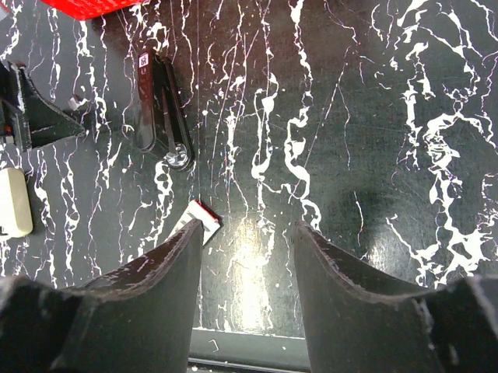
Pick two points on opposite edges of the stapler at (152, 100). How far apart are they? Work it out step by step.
Physical size ≈ 13.8 cm
Edges: (140, 54), (169, 166)
Size in pixels = √((169 - 140)² + (166 - 54)²) = 116 px
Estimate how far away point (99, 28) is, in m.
0.441
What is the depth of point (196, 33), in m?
0.385
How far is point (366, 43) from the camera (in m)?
0.314
